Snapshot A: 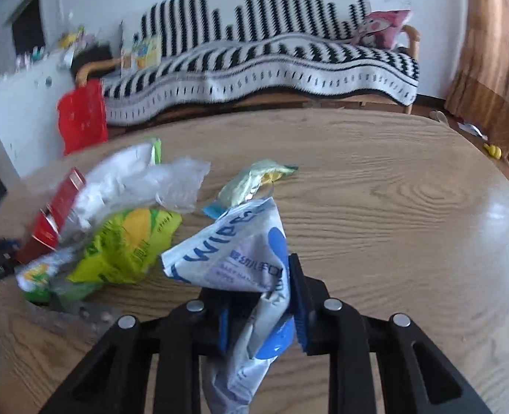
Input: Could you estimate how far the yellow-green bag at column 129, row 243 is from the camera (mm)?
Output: 132
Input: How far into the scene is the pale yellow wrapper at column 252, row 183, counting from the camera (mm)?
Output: 198
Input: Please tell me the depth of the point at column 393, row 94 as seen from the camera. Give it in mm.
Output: 751
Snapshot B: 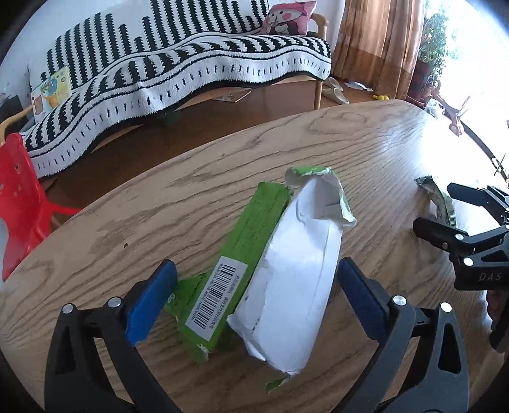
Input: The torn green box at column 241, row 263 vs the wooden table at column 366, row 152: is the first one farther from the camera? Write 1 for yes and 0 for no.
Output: 0
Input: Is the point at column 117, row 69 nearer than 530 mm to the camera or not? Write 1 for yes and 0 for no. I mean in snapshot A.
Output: 0
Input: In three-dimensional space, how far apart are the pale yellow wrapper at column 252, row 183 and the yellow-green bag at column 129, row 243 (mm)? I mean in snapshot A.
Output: 113
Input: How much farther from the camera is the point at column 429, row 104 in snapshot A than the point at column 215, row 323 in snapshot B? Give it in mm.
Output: 1306
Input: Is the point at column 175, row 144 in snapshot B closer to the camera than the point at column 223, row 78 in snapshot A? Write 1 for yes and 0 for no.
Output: 0
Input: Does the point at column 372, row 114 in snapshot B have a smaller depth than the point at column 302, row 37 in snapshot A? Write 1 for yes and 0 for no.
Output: 1
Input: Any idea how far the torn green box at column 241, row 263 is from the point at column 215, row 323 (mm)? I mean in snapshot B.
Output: 29
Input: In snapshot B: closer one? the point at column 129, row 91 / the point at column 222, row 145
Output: point at column 222, row 145
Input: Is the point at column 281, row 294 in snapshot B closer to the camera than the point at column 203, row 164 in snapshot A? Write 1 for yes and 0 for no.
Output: 1
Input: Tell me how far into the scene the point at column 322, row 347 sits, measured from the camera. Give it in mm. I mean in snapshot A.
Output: 63
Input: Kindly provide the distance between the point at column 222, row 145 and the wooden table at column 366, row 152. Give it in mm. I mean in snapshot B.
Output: 149
